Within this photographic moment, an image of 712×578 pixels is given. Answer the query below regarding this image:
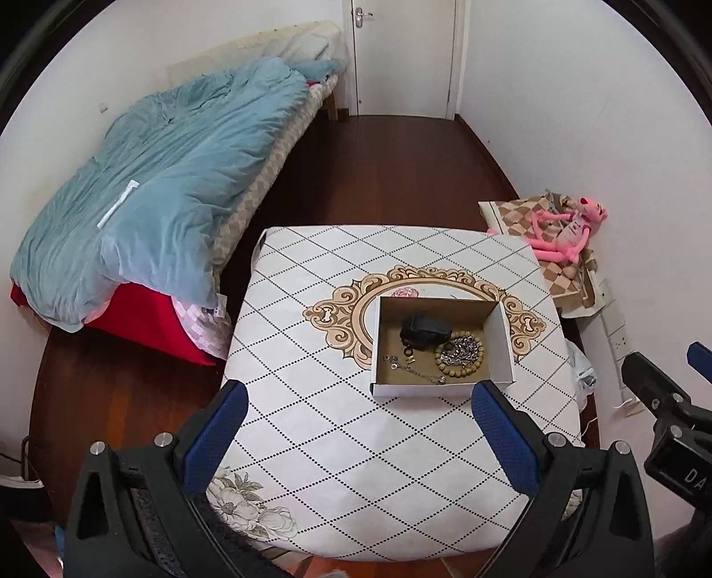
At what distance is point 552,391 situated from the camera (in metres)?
0.34

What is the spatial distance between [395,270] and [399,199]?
94.8 centimetres

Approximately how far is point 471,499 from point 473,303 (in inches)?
10.74

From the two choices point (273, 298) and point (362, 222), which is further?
point (362, 222)

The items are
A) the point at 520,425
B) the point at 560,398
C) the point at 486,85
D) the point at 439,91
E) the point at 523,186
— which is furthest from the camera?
the point at 439,91

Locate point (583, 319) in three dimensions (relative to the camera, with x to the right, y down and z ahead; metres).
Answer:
(0.809, 0.060, 0.732)

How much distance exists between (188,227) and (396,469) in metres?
0.52

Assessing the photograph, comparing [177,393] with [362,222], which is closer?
[177,393]

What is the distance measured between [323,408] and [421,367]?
149 mm

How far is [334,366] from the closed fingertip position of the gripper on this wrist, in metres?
0.26

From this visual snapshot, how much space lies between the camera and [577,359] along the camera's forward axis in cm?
62.7

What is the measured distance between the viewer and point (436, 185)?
1365mm

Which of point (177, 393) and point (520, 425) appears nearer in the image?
point (520, 425)

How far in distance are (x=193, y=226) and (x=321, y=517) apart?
1.684 feet

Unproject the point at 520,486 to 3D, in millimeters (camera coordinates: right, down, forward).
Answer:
(53, 60, 62)

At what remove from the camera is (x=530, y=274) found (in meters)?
0.46

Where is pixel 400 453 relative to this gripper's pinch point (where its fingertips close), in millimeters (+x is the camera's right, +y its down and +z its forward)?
(55, 161, 182)

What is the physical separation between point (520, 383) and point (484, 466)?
138 mm

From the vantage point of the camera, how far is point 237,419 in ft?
0.32

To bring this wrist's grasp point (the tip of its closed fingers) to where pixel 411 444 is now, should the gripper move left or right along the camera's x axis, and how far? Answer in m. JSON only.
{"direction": "right", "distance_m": 0.070}

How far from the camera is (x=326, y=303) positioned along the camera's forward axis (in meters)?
0.44

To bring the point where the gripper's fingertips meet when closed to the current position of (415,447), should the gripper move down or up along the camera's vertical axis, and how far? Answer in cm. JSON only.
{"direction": "down", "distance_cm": 15.5}

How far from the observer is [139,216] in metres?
0.37

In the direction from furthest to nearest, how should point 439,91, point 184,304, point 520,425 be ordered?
point 439,91 > point 184,304 > point 520,425

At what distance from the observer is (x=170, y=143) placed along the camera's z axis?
0.70 m

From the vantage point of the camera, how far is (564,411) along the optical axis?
315 mm

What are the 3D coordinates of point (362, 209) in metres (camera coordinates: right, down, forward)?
(0.018, -0.441, 1.249)
